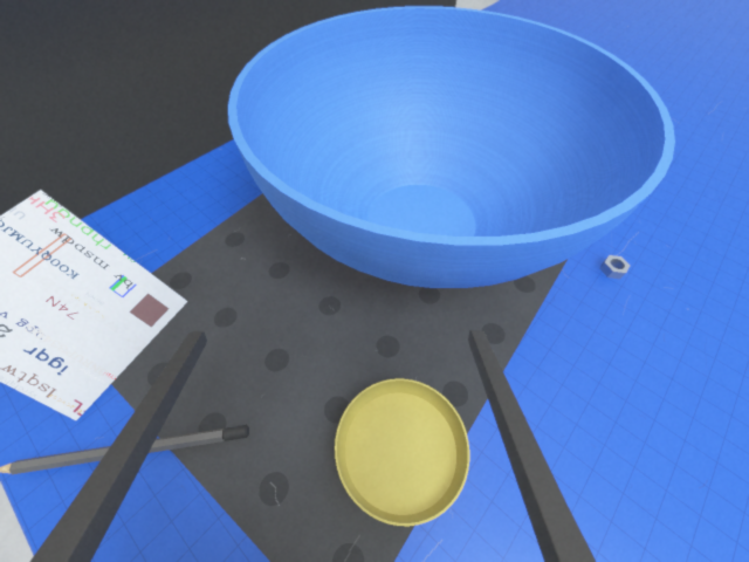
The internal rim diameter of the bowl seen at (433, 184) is 0.239 m.
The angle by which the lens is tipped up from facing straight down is 35°.
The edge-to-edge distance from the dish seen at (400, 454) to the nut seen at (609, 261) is 0.171 m.
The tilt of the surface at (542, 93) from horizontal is 66°.
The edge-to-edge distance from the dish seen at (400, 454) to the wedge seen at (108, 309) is 0.144 m.
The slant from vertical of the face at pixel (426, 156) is 50°.
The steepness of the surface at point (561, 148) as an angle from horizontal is 57°.
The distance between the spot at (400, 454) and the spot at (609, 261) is 0.214 m.
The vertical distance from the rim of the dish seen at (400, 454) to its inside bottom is 0.012 m.
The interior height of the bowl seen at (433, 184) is 0.112 m.
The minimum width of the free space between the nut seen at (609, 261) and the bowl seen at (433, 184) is 0.063 m.
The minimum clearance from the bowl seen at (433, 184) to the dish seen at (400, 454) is 0.056 m.
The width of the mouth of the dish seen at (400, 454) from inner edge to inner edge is 0.070 m.
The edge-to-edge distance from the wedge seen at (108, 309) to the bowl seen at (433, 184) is 0.106 m.
